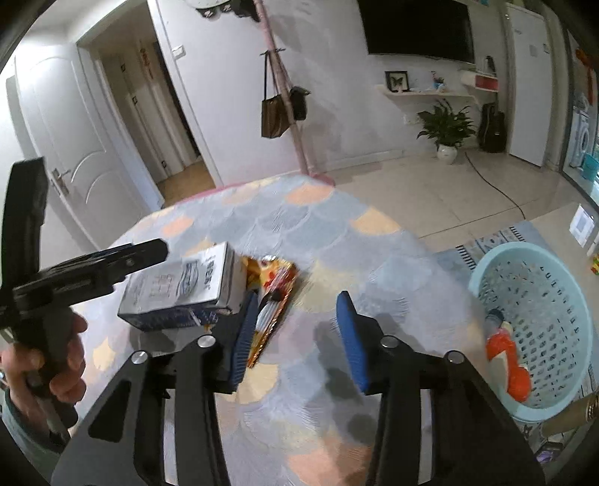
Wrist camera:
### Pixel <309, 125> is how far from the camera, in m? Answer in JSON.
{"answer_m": 1.555}

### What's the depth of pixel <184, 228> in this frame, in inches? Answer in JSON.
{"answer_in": 11.7}

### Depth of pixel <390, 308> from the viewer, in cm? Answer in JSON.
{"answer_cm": 15.3}

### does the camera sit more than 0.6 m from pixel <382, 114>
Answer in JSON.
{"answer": true}

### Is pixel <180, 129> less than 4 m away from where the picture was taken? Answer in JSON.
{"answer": true}

